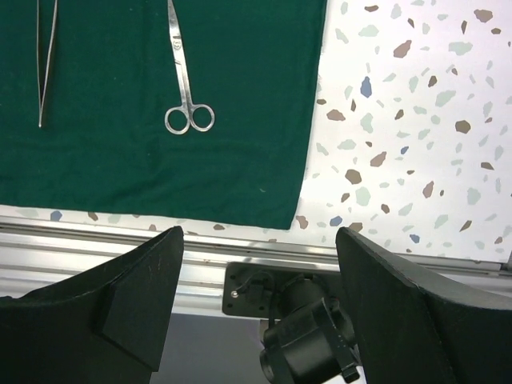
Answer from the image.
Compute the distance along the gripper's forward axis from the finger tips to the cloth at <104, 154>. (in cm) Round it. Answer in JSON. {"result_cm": 17}
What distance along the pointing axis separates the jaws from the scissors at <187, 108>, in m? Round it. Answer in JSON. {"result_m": 0.21}
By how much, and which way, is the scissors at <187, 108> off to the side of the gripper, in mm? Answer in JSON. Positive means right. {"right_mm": -79}
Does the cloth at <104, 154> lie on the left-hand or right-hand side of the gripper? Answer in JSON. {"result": "left"}
